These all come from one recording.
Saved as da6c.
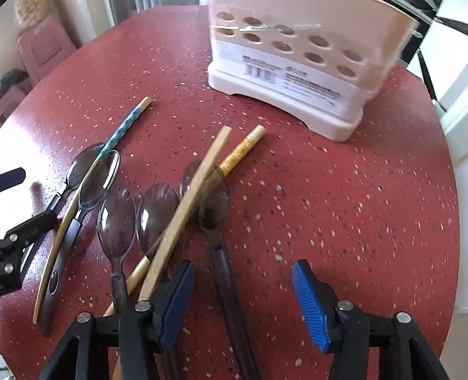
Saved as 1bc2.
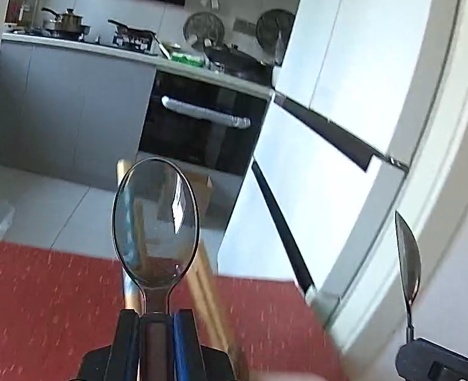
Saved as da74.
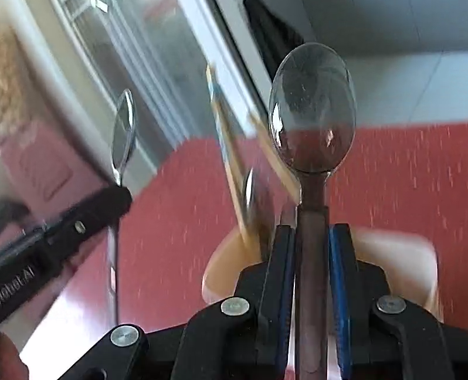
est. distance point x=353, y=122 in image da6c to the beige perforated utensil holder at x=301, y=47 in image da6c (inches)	3.3
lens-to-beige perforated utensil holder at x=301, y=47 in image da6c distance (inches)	4.8
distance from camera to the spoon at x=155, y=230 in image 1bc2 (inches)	5.0
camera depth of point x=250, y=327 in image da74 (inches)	3.2
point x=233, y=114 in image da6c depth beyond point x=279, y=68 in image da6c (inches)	1.5
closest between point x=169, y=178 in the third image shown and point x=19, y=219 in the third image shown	point x=169, y=178 in the third image shown
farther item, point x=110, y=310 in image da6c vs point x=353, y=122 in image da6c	point x=353, y=122 in image da6c
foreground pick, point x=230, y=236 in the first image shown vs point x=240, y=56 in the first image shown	point x=230, y=236 in the first image shown
